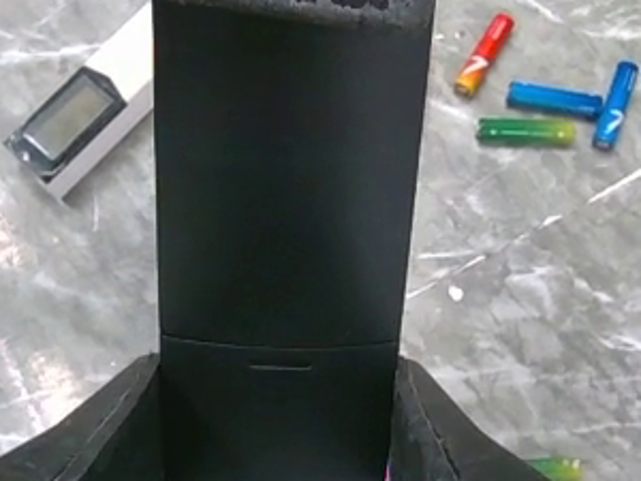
<question>Distance from camera to pixel (417, 443): does it exceed 0.3 metres?</question>
<answer>no</answer>
<question>the depth at pixel (144, 477), in metres? No need to be exact. Digits only.</question>
<answer>0.12</answer>
<question>what depth is pixel (180, 225) at
Answer in metres. No need to be exact. Digits only.</question>
<answer>0.13</answer>
<question>how about pixel (186, 229), is it farther than 0.069 metres from the camera</question>
<answer>yes</answer>
<question>What is the Euclidean distance between pixel (590, 127) and pixel (227, 116), in metres? No need to be exact. Digits only.</question>
<answer>0.31</answer>
<question>What distance is pixel (227, 116) from the camera at, in metres? No need to be exact. Digits only.</question>
<answer>0.12</answer>
<question>depth from camera for pixel (33, 336)
Answer in metres. No need to be exact. Digits only.</question>
<answer>0.37</answer>
<question>Please report the distance between the lens and pixel (590, 127). Answer in metres. No need to be exact. Digits only.</question>
<answer>0.40</answer>
